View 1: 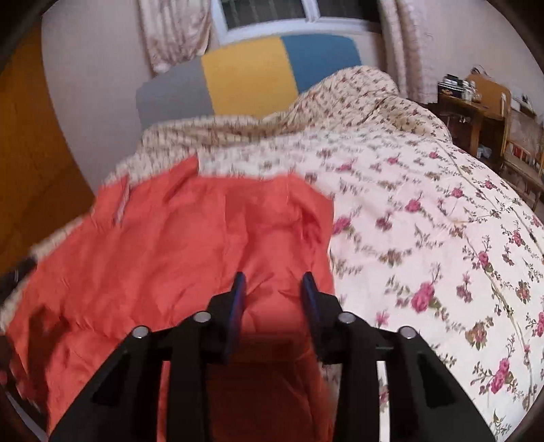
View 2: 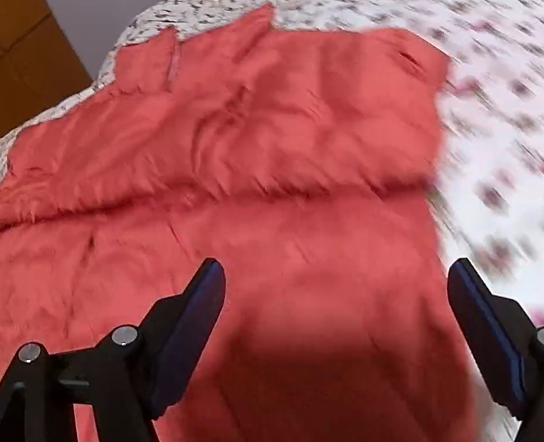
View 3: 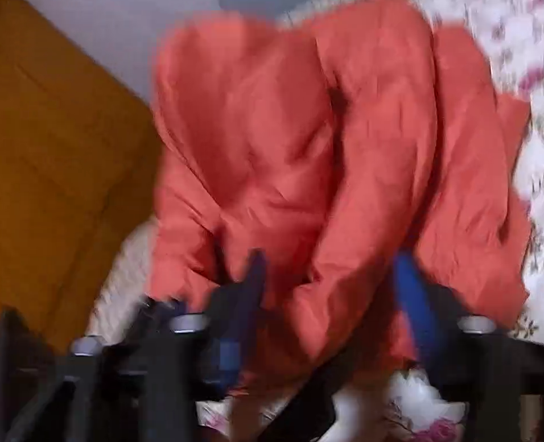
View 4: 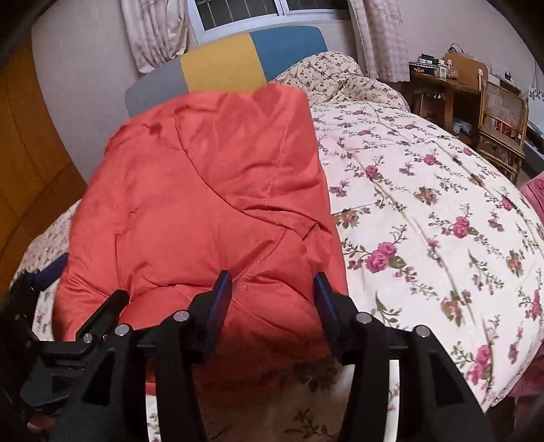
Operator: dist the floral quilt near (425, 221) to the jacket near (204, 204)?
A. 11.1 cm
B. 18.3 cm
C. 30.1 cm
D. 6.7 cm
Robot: B.
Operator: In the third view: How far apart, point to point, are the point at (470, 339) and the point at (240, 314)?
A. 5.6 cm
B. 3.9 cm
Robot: A.
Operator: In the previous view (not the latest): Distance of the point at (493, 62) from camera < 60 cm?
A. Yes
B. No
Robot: A.
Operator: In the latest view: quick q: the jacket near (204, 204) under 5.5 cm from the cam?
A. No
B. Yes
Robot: A.
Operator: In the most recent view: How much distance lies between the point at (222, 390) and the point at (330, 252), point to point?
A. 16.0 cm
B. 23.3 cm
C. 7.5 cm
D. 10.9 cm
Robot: D.
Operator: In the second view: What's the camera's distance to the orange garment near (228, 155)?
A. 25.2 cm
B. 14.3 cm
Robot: A.
